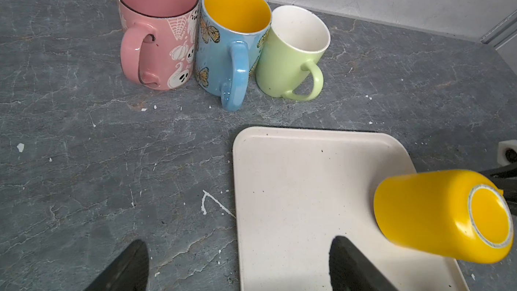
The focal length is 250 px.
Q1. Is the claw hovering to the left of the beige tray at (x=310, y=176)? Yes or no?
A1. yes

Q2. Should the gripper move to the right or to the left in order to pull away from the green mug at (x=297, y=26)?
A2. left

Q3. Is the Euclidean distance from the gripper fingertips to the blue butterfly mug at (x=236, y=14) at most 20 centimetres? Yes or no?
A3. no

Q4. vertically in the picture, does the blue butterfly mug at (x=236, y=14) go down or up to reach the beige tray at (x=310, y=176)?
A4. down

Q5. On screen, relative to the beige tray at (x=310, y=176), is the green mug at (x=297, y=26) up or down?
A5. up

